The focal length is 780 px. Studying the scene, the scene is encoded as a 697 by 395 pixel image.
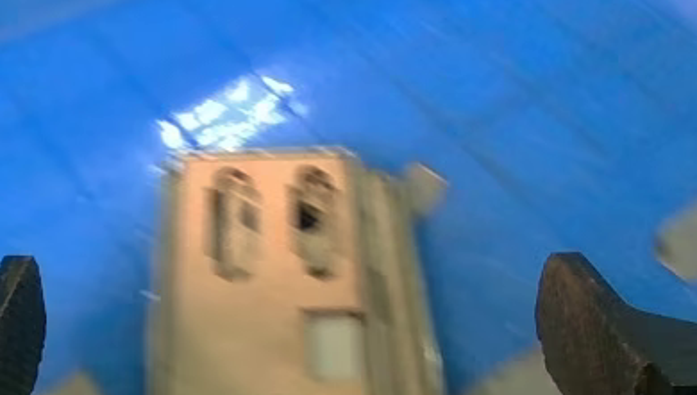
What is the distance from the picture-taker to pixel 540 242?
8.62 inches

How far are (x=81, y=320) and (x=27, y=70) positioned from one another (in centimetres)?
9.4

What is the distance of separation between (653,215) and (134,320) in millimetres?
146

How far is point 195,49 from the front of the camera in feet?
0.824

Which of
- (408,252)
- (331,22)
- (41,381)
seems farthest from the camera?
(331,22)

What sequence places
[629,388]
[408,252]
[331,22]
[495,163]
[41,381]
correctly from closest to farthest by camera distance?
[629,388] < [41,381] < [408,252] < [495,163] < [331,22]

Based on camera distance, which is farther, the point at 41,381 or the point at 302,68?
the point at 302,68

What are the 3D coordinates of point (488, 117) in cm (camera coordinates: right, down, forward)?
(4.2, -2.4, 24.9)

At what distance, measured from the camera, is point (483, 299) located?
0.670ft

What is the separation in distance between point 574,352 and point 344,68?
0.135 m

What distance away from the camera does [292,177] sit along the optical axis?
0.661ft

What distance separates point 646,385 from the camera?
12.7 cm

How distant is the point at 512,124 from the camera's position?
0.812ft

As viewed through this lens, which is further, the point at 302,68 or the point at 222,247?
the point at 302,68

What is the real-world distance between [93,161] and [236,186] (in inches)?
1.85

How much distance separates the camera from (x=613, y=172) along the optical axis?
240 mm

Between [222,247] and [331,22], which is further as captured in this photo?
[331,22]

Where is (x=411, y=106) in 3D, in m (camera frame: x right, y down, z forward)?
(0.019, -0.028, 0.248)

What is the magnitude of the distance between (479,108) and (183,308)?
12.0 cm

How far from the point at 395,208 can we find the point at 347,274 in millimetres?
33

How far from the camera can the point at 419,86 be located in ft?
0.833

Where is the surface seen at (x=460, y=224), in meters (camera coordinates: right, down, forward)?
(0.030, 0.008, 0.219)

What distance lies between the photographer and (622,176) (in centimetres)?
23.9
